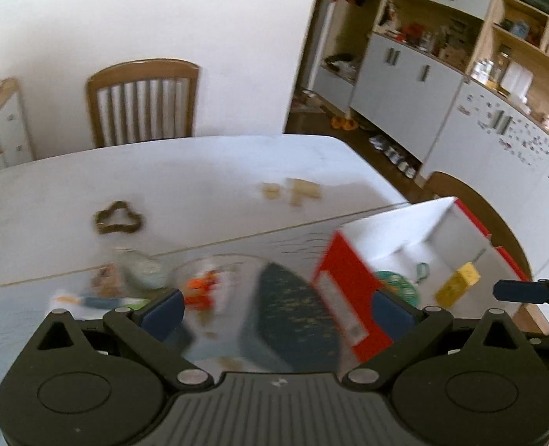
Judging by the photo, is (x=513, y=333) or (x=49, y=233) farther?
(x=49, y=233)

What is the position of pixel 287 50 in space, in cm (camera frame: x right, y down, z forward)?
(6.1, -81.9, 121.8)

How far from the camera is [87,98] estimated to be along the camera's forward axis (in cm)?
85.4

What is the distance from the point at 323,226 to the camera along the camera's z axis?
0.488m

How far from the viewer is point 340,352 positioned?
0.330 m

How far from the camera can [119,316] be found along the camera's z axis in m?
0.089

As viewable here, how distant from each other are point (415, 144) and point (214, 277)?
224.2 centimetres

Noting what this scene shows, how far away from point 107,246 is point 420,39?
9.190 ft

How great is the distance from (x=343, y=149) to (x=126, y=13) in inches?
37.61

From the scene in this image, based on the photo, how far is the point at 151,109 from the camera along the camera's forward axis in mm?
1088

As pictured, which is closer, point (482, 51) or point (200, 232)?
point (200, 232)

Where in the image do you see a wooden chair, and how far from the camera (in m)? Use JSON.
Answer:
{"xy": [144, 102], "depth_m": 1.052}

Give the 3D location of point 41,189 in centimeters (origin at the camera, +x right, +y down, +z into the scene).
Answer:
(-43.7, -6.2, 41.6)

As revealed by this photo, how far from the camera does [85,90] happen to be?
0.916 meters

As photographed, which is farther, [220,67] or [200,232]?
[220,67]

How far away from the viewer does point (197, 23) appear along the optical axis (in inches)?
37.42

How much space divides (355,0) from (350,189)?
2940mm

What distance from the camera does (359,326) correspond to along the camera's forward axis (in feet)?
1.042

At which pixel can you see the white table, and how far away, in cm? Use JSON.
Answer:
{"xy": [204, 172], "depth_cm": 53.2}
